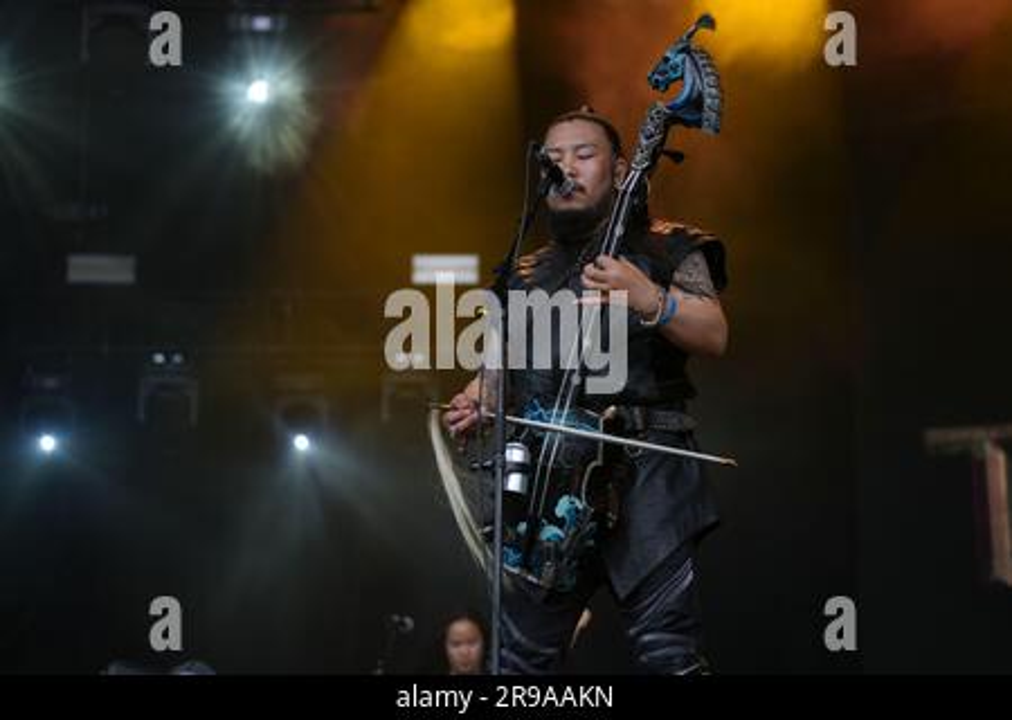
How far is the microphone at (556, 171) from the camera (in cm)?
350.4
